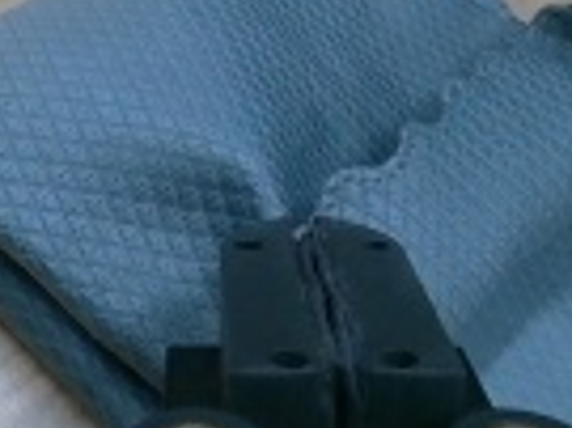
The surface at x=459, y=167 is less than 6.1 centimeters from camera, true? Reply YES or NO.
NO
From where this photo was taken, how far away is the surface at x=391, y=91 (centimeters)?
15.4
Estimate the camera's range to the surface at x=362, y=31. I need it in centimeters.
15.9
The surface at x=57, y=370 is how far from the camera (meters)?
0.116
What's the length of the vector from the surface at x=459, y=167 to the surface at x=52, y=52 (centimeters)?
5.6
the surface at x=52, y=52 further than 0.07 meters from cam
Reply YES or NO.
YES
